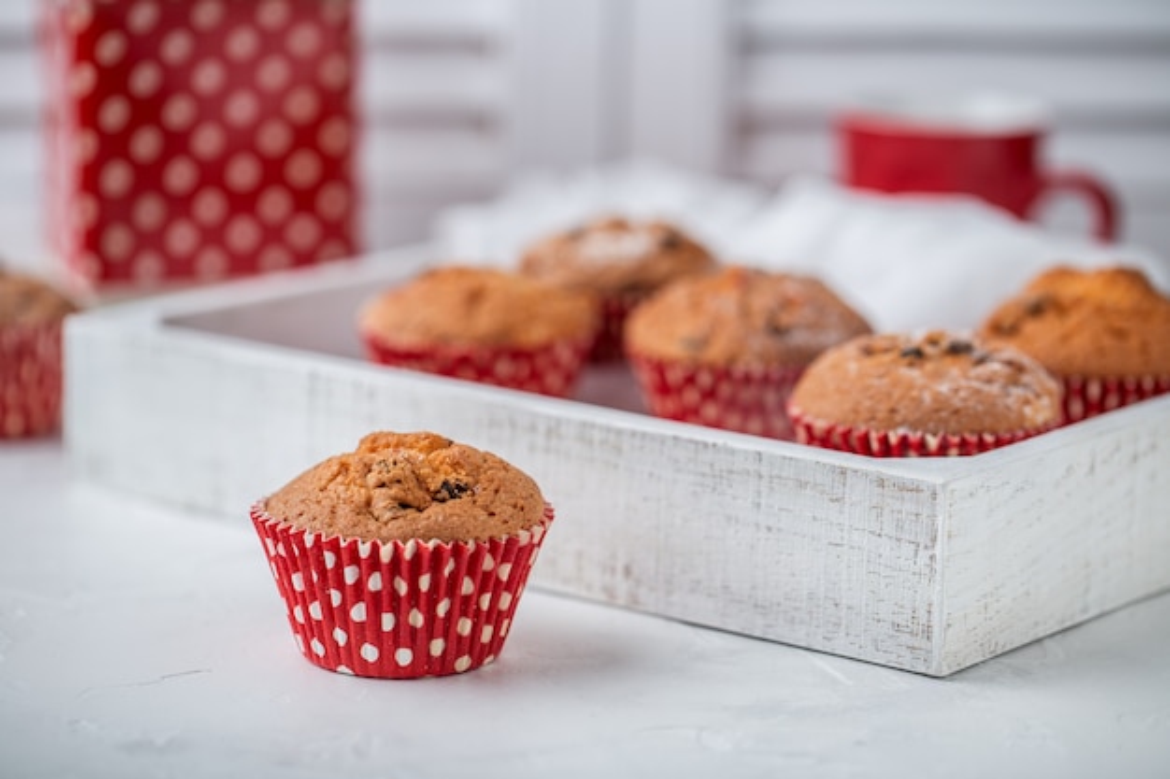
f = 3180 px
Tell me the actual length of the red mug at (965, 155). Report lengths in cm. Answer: 10.2 centimeters
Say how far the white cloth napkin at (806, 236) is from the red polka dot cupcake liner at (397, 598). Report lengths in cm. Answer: 32.8 centimeters
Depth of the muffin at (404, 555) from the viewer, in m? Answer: 0.812 meters
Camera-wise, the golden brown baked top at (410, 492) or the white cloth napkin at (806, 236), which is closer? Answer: The golden brown baked top
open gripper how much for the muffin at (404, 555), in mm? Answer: 73 millimeters
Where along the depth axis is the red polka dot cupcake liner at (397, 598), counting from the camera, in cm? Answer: 82.0 centimeters
